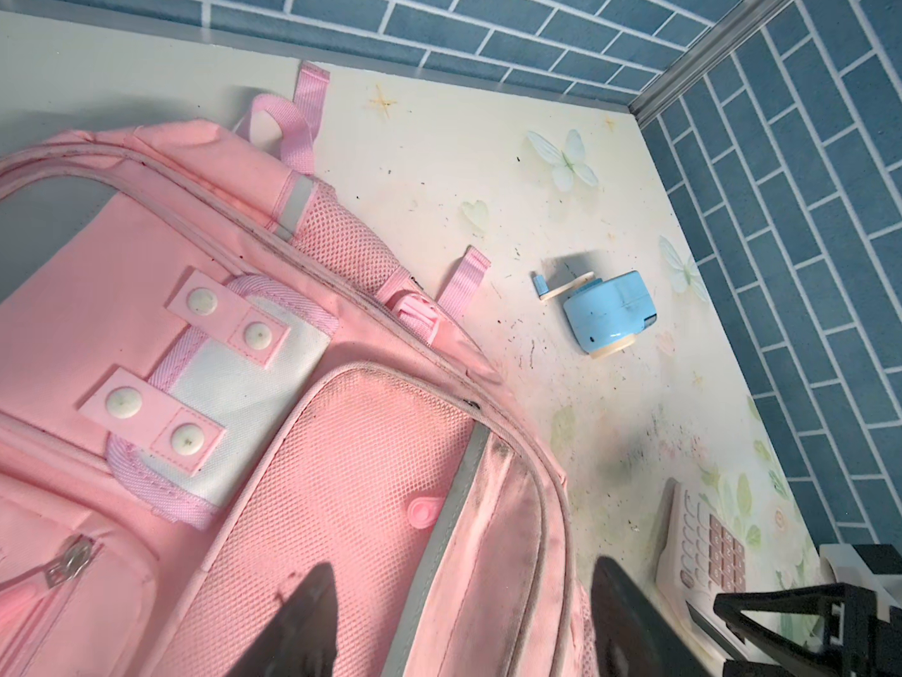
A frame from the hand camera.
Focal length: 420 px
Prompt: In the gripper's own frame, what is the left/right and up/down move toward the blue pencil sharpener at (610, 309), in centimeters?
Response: Right by 15.3cm, then down by 8.4cm.

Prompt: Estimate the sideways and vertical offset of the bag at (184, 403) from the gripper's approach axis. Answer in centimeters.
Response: Left by 13.7cm, then down by 3.8cm.

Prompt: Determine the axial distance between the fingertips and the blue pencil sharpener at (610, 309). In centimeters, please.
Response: 32.3cm.

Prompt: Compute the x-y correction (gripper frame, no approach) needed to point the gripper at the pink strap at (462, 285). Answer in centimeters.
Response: Right by 0.5cm, then down by 5.8cm.

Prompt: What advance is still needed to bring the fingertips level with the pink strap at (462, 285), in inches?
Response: 12.4in.

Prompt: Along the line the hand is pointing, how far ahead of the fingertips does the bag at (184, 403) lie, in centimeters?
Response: 11.6cm.

